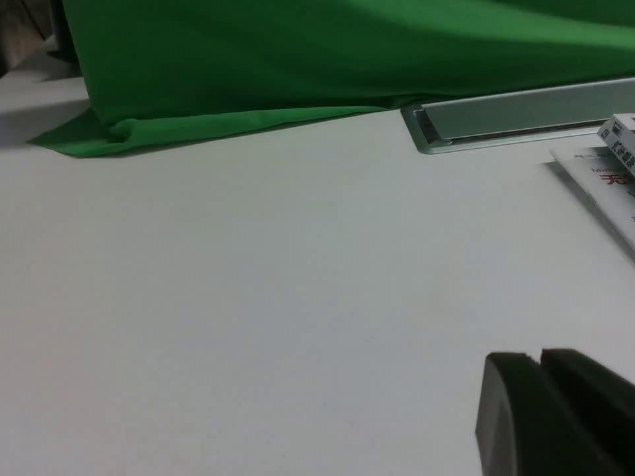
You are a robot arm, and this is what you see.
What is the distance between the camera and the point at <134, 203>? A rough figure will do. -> About 49 cm
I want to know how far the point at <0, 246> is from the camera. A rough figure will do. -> About 46 cm
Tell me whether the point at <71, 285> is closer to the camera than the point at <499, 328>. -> No
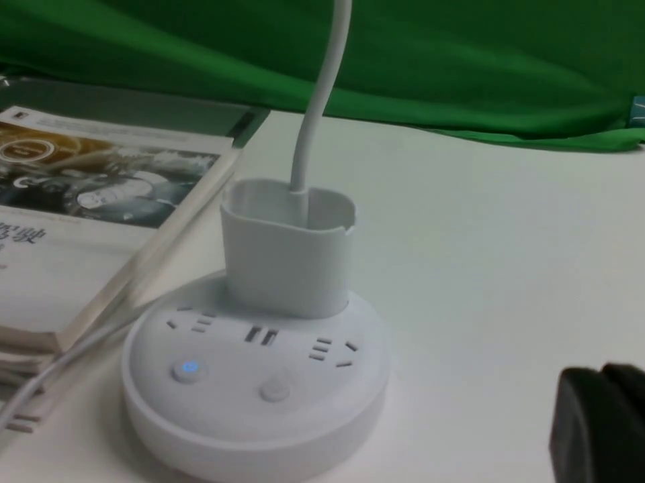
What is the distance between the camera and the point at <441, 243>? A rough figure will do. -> About 46 cm
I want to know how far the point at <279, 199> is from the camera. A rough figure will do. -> About 33 cm
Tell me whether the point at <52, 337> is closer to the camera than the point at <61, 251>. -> Yes
